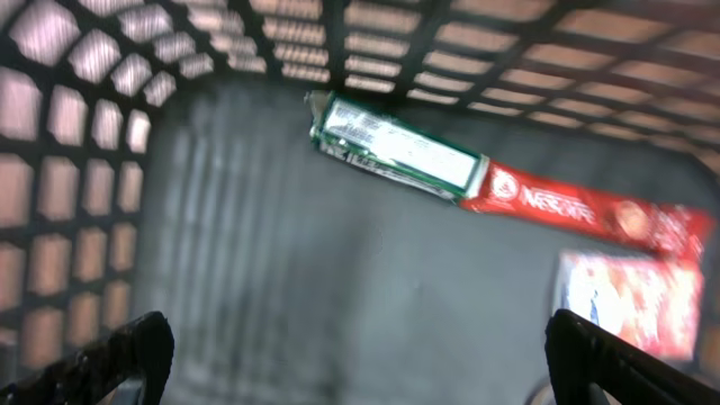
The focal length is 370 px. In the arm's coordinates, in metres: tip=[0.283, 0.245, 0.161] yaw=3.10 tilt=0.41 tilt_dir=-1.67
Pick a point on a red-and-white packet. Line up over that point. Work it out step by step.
Red-and-white packet: pixel (666, 230)
Going straight down, the gripper lands at: (354, 243)
Gap right in the image ≈ 0.202 m
Gap up in the image ≈ 0.010 m
Image right, in the arm's axes = (cos(yaw), sin(yaw)) = (cos(3.10), sin(3.10)) = (-0.999, 0.042)
Image up, in the arm's axes = (-sin(yaw), cos(yaw)) = (-0.042, -0.999)
Move = gap right × image right + gap up × image up = 0.202 × (-0.999, 0.042) + 0.010 × (-0.042, -0.999) = (-0.202, -0.002) m
New position = tip + move = (0.283, 0.245) + (-0.202, -0.002) = (0.081, 0.243) m
Distance to move = √((-0.202)² + (-0.002)²) = 0.202 m
Lined up before moving (within 0.02 m)? 0.202 ≥ 0.02, so no
